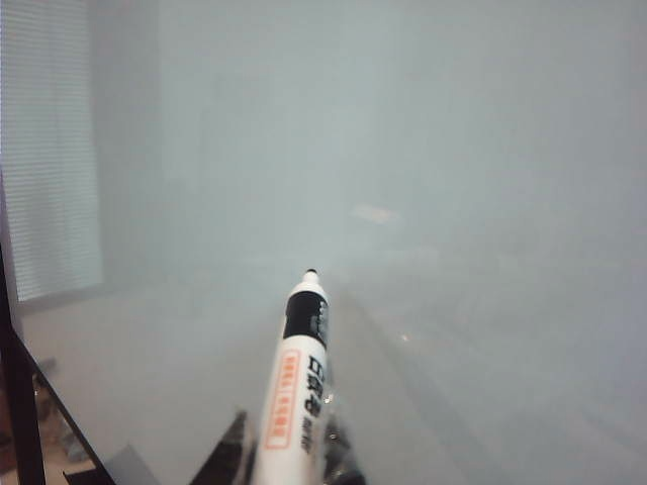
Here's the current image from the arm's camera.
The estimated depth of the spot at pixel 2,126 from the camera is 49 cm.
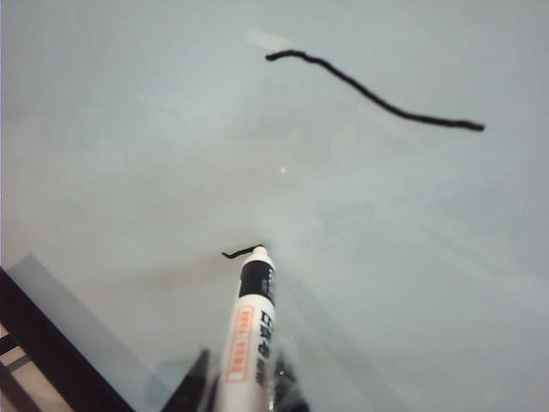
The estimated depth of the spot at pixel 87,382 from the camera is 41 cm.
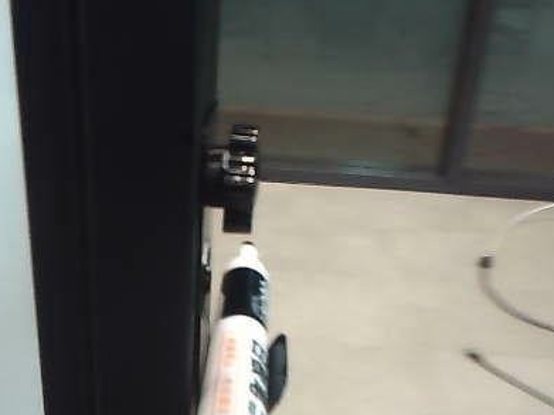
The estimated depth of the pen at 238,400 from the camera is 14 cm.
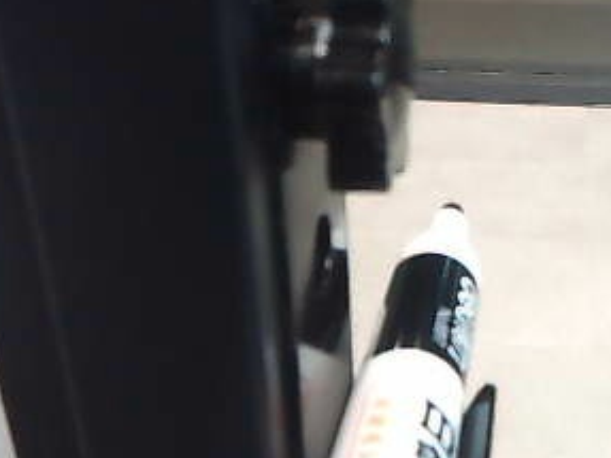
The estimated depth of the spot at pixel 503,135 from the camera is 208 cm.
